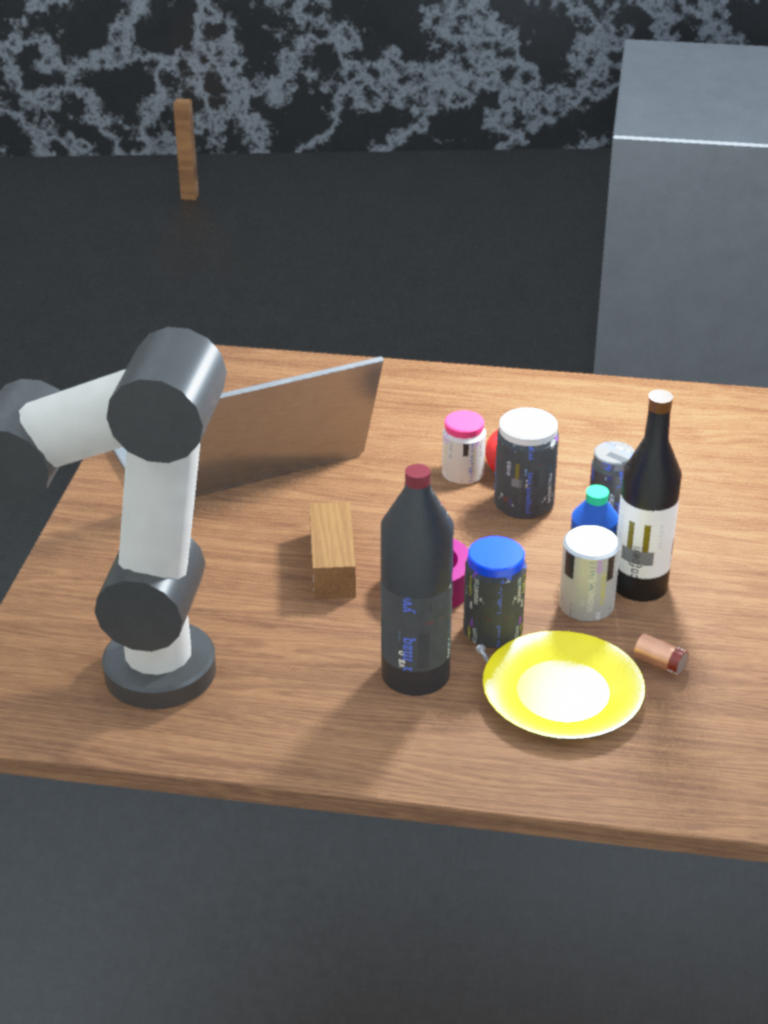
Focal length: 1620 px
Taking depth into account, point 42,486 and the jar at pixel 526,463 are 2 feet apart.
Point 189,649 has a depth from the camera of 7 feet.
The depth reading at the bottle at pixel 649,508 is 7 feet.
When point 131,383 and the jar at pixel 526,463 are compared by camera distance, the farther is the jar at pixel 526,463.
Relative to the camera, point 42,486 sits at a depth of 6 feet.
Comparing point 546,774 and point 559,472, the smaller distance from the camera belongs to point 546,774.
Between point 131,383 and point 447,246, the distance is 11 feet.
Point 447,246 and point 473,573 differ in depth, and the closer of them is point 473,573.
